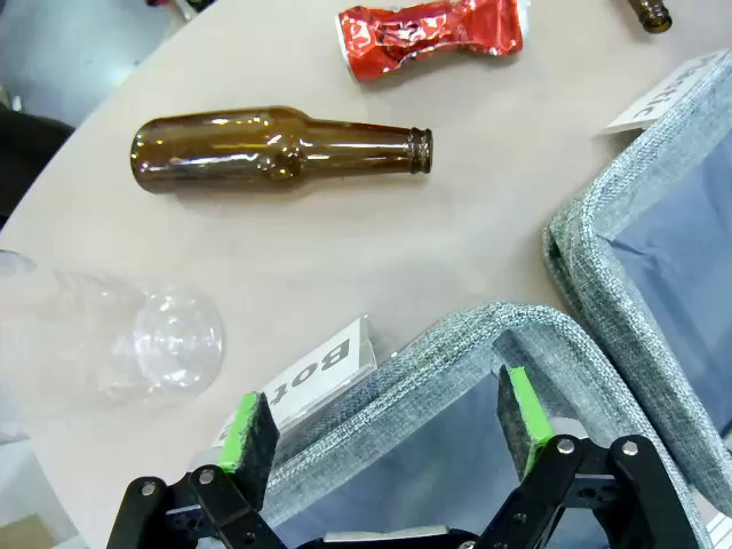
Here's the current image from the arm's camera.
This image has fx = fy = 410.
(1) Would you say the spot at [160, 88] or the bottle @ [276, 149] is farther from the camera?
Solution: the spot at [160, 88]
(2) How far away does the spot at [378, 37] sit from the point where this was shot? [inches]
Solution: 8.8 inches
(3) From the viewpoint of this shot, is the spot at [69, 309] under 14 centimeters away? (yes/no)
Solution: no
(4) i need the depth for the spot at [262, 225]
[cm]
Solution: 26.9 centimeters
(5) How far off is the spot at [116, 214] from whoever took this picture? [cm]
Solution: 29.2 centimeters
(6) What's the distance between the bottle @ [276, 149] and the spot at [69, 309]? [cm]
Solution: 23.7 centimeters
